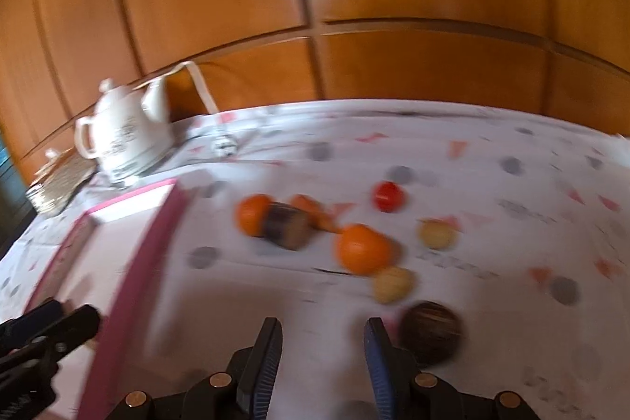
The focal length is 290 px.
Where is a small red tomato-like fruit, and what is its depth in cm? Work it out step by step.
Location: (388, 195)
Opposite edges: (378, 185), (398, 210)
Apparent span = sqrt((398 - 378)^2 + (210 - 185)^2) = 32 px
Physical span ≈ 2.9 cm
Depth = focal length * physical span / apparent span = 290 * 2.9 / 32 = 26.3 cm
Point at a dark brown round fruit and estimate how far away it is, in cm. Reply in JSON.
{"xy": [431, 331], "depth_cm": 14.9}
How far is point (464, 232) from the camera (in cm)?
22.8
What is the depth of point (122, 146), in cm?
37.0
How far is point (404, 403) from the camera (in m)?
0.07
